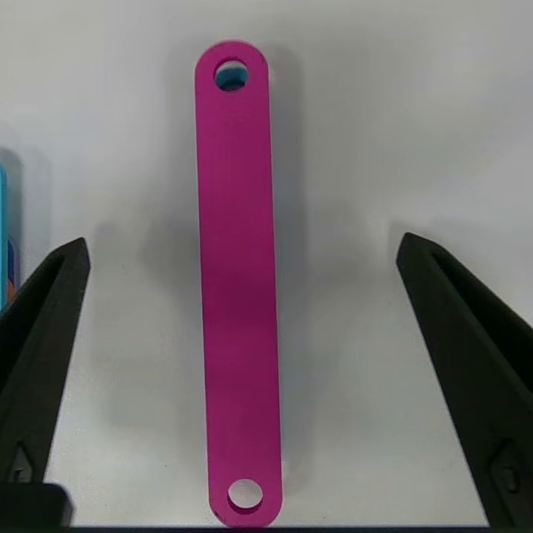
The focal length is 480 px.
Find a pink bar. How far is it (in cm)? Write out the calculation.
Position in the image: (234, 139)
Edge pixels: (202, 285), (275, 282)
Apparent size = √((275 − 202)² + (285 − 282)²) = 73 px
True size ≈ 1.9 cm
Distance = focal length × true size ÷ apparent size = 480 × 1.9 ÷ 73 = 12.5 cm
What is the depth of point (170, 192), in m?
0.142
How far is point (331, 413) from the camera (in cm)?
13.6
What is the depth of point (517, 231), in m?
0.132
